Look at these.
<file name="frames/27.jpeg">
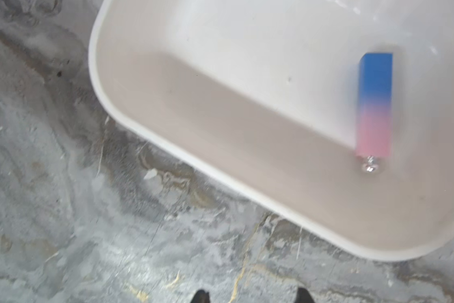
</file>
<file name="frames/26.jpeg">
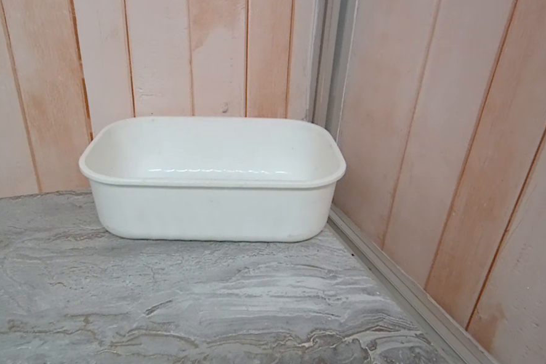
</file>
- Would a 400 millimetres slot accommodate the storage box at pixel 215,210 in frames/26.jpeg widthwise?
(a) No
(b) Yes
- (b)
